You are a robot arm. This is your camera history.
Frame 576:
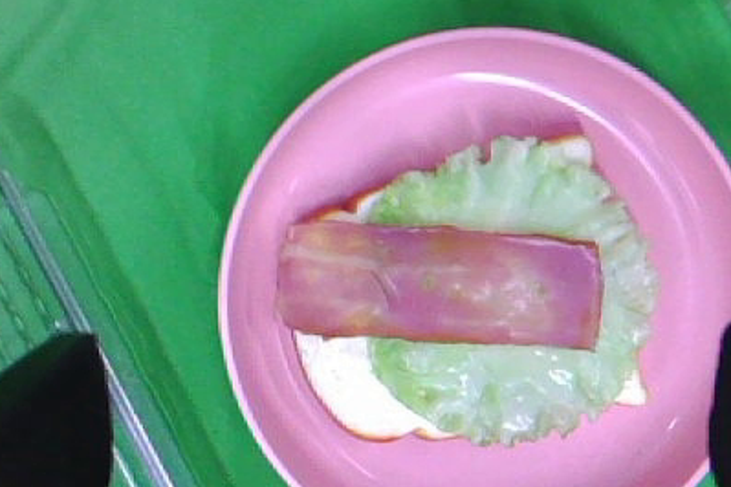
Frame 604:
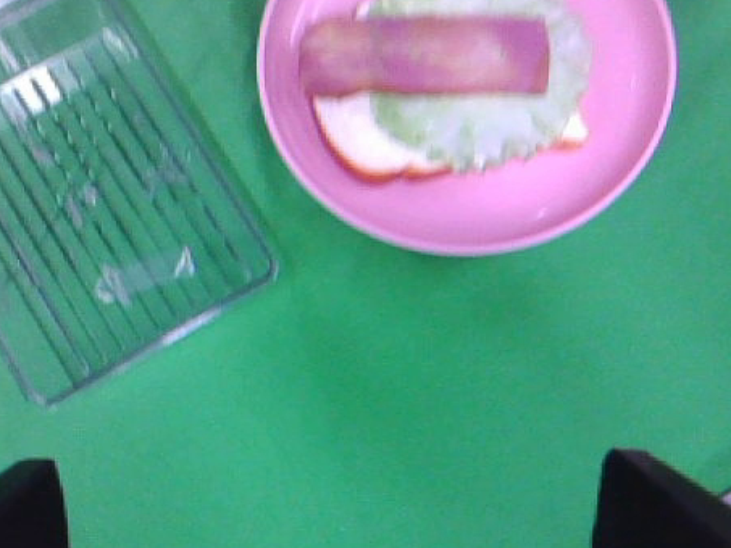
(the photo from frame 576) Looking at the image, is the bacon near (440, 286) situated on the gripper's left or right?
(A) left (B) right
B
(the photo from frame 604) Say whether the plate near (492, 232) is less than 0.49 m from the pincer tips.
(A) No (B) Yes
B
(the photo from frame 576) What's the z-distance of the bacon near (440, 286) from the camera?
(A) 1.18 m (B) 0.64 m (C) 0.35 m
C
